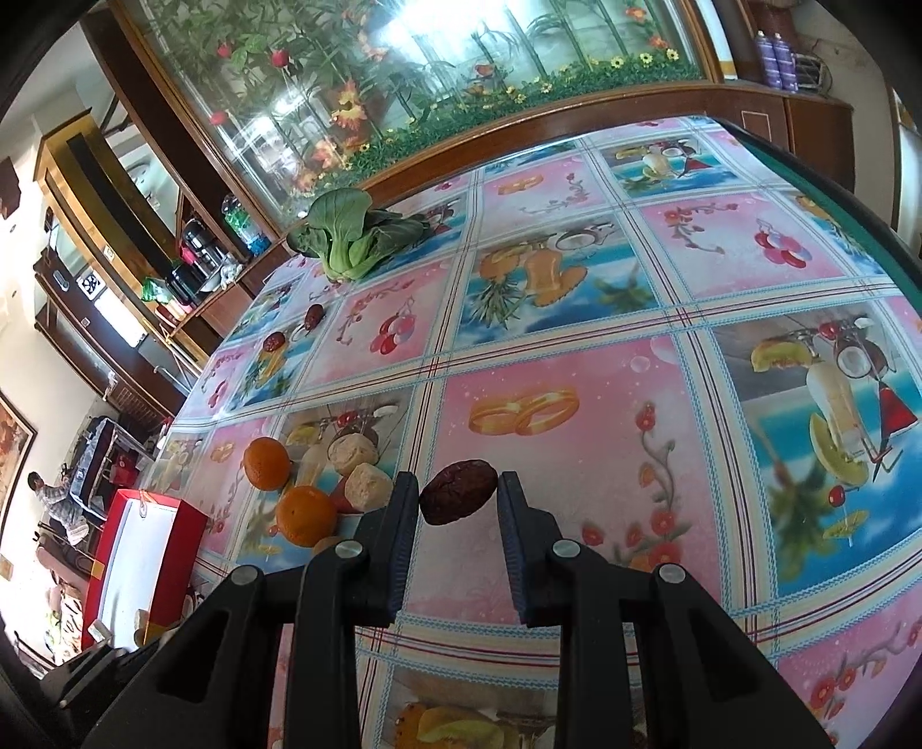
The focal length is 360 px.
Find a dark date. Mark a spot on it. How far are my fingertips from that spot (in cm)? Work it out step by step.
Where the fingertips would meet: pixel (459, 487), depth ≈ 12.9 cm
Dark date: pixel (457, 499), depth ≈ 11.8 cm
Forward = object depth - fingertip depth = 11.8 - 12.9 = -1.1 cm
Right of the fingertips ≈ -0.1 cm
Down from the fingertips ≈ 0.1 cm
Total distance = √(forward² + right² + down²) = √((-1.1)² + (-0.1)² + 0.1²) = 1.1 cm
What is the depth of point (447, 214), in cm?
37.8
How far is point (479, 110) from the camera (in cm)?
90.0
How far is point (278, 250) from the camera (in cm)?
129.7
